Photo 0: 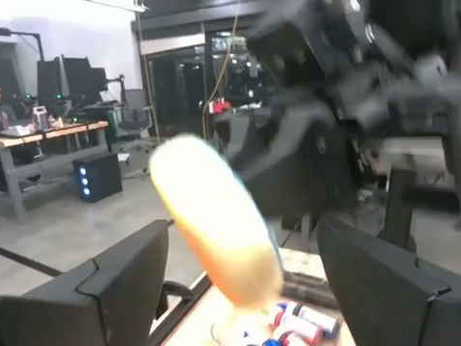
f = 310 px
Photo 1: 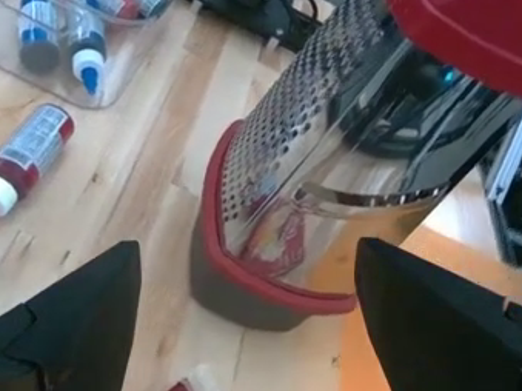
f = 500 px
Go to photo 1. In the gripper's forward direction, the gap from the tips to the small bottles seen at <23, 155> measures 236 millimetres.
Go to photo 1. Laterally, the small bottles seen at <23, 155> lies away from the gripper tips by 142 millimetres to the left.
